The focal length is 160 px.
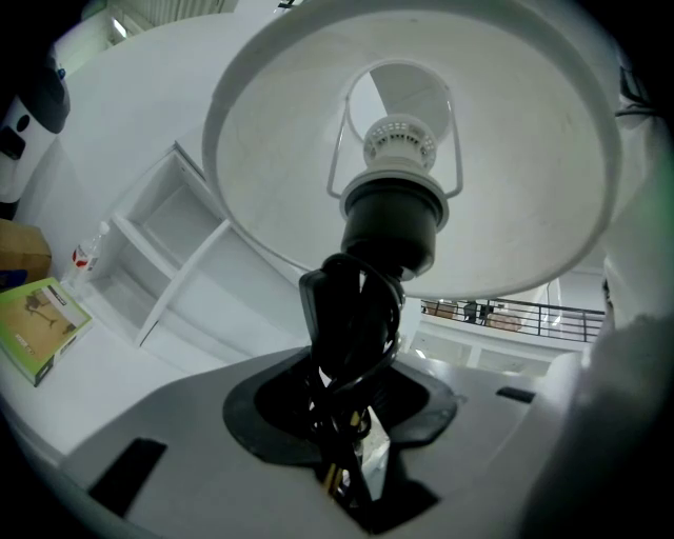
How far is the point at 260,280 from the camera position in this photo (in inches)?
28.29

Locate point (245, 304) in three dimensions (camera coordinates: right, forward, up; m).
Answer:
(-0.418, 0.678, -0.164)

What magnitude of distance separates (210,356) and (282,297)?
43.7cm

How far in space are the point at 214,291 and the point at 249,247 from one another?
244 millimetres

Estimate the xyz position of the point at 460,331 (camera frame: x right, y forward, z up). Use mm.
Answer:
(2883, 2993, -1422)

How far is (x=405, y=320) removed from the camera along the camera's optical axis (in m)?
1.749

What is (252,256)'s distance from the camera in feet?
2.244

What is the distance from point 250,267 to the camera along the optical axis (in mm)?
681

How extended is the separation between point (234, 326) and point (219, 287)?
0.194 metres

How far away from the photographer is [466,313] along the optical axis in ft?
11.426

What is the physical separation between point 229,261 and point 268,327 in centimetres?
37.9

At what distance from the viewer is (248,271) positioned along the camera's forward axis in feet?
2.217

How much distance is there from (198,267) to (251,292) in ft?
0.834

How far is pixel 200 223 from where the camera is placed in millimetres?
496

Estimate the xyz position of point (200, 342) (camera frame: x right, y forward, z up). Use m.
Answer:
(-0.587, 0.534, -0.319)

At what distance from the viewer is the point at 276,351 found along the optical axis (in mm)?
784

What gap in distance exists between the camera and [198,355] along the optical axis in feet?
1.513
